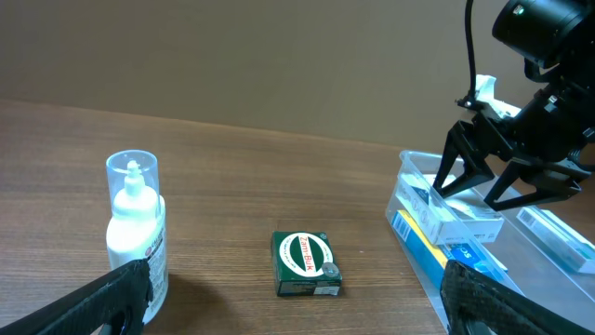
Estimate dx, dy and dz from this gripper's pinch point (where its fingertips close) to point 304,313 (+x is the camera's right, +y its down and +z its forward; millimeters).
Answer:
(6, 99, 181)

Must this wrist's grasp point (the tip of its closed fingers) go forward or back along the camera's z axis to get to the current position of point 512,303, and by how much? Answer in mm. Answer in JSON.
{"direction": "back", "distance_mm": 29}

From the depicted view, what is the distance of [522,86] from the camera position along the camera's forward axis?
0.66 m

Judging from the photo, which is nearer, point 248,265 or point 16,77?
point 248,265

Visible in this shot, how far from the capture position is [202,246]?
1.054 ft

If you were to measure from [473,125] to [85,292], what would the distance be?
1.093ft

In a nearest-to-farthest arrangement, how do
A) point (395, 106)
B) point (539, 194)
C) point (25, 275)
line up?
point (25, 275) < point (539, 194) < point (395, 106)

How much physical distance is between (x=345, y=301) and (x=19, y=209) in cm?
35.2

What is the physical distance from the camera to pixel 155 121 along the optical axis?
558 millimetres

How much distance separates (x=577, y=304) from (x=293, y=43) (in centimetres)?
52.2

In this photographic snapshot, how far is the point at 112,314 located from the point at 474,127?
325mm

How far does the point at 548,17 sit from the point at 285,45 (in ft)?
1.29

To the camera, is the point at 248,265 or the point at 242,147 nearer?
the point at 248,265

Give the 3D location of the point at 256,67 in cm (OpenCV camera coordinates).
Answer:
(-8.0, -18.7, 55.8)

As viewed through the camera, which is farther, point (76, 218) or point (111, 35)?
point (111, 35)

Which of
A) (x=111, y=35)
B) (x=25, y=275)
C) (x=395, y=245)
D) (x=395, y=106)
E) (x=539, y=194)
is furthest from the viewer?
(x=395, y=106)

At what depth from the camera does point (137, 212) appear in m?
0.19

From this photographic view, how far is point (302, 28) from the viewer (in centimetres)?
53.4

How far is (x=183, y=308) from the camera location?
0.26 metres

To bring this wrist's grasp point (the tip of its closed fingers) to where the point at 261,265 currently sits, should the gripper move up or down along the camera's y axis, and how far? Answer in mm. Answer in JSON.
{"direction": "down", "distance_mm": 68}

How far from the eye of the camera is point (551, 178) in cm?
27.8

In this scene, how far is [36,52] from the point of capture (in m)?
0.49

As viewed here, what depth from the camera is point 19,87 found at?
0.51m

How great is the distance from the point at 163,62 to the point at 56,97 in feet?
0.66

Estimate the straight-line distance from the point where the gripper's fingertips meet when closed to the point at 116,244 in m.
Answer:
0.15

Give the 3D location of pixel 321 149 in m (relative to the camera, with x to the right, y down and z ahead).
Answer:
(0.043, -0.037, 0.595)

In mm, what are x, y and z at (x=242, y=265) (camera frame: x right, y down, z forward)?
(-59, 100, 309)
